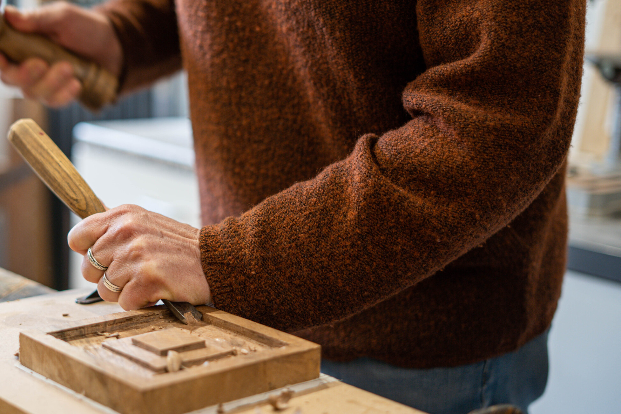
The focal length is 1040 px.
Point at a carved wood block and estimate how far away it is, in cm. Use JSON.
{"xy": [146, 368], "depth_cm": 82.0}
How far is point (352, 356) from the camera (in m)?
1.110
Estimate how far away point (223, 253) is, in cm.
91.7
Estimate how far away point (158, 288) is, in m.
0.920
